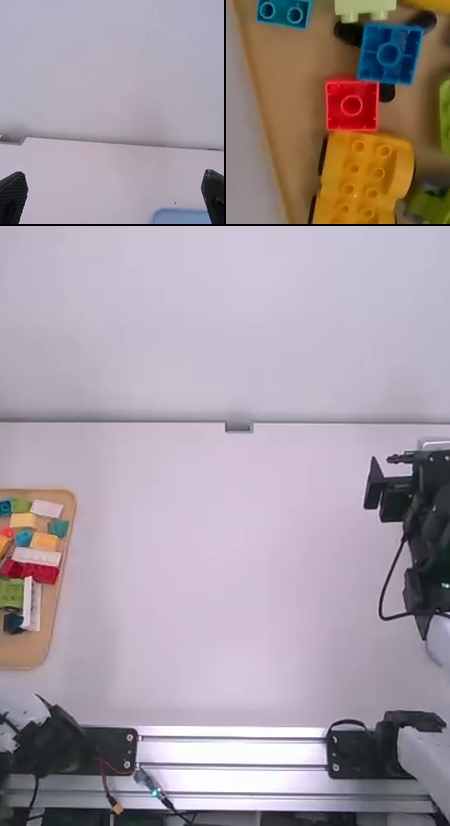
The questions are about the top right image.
Is it the spot at pixel (x=348, y=52) or the spot at pixel (x=297, y=213) that's farther from the camera?
The spot at pixel (x=297, y=213) is further away.
distance the spot at pixel (x=405, y=4) and the spot at pixel (x=395, y=90)
About 0.055 m, straight-line.
What is the true 3D distance from the spot at pixel (x=324, y=184) to the spot at pixel (x=422, y=15)?
Best guess: 0.124 m.
How far is the spot at pixel (x=348, y=52) away from the spot at pixel (x=439, y=146)?
Just about 0.091 m.
Can you tell how far the spot at pixel (x=395, y=90) is from the camera?
Approximately 0.237 m.
Which is further off, the spot at pixel (x=405, y=4) or the spot at pixel (x=439, y=146)?
Farther: the spot at pixel (x=439, y=146)
Find the depth of the spot at pixel (x=324, y=184).
It's 0.233 m away.
